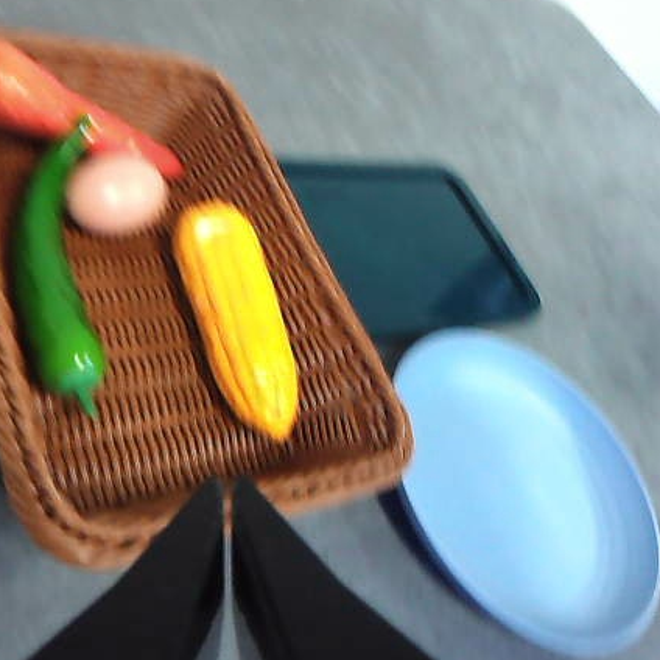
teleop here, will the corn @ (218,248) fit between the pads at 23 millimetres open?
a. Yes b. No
b
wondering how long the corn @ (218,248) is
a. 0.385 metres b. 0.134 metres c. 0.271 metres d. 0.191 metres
b
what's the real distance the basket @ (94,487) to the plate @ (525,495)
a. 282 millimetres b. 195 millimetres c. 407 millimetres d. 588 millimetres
a
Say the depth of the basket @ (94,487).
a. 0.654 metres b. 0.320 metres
b
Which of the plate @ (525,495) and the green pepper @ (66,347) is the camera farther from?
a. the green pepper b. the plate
b
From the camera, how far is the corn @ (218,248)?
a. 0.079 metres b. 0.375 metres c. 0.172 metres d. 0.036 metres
b
